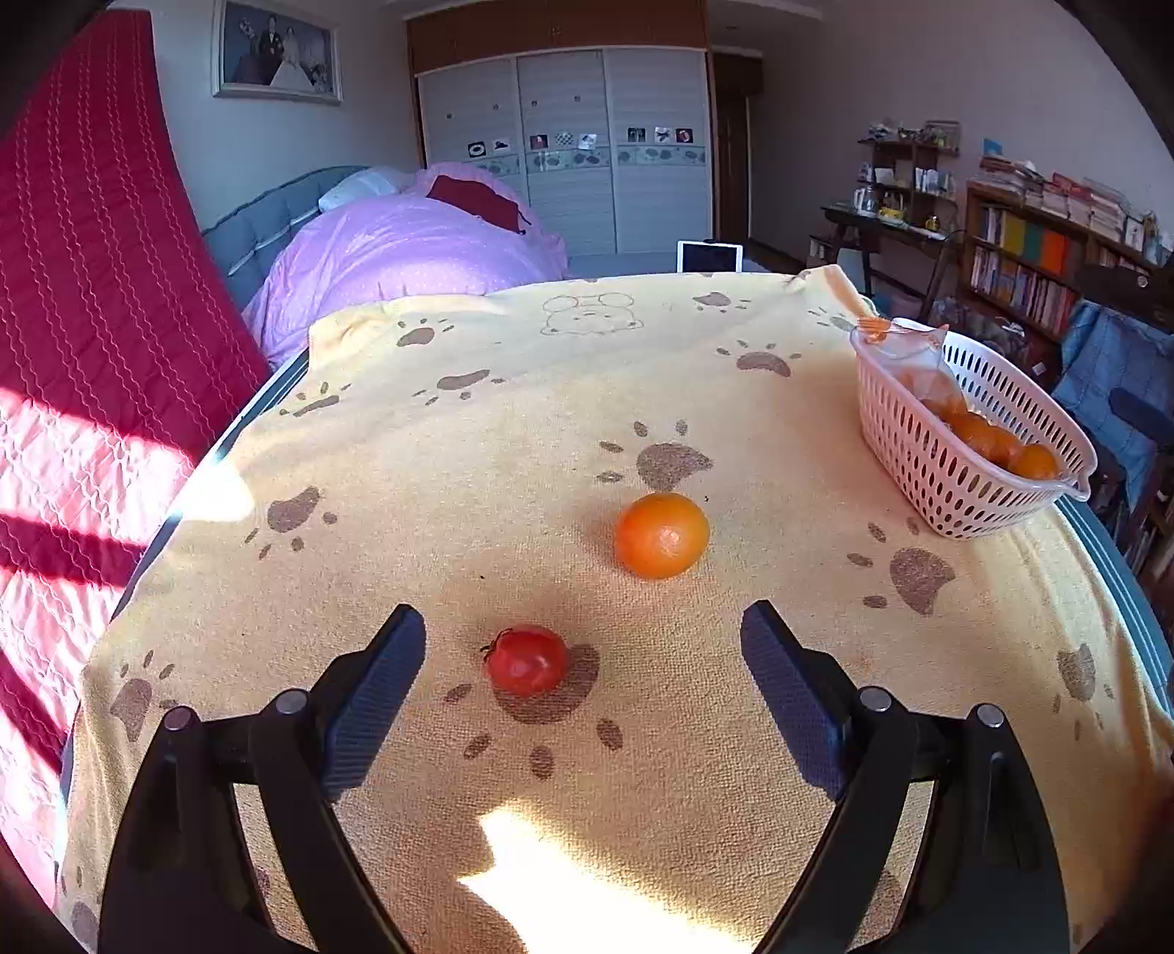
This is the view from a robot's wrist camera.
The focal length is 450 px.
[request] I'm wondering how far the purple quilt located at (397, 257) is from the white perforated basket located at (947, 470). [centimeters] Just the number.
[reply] 113.6
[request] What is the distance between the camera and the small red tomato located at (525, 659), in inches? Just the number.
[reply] 6.0
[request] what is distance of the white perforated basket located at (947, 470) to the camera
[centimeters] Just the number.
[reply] 16.6
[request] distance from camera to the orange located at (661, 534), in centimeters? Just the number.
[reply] 18.4
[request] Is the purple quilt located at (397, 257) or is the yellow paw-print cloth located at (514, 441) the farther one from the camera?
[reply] purple quilt
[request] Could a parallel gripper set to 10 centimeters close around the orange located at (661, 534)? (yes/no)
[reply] yes
